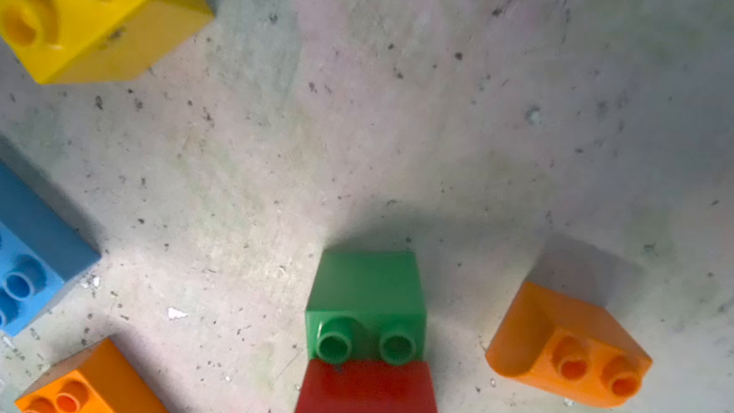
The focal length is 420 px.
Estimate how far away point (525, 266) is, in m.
0.14
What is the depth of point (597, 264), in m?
0.14
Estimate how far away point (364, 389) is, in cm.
9.8
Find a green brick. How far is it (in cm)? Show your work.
Pixel: (365, 309)
Endpoints: (306, 306), (425, 309)
Apparent size = sqrt((425 - 306)^2 + (309 - 306)^2) = 119 px
Real size ≈ 3.1 cm
Depth = focal length * real size / apparent size = 420 * 3.1 / 119 = 10.9 cm
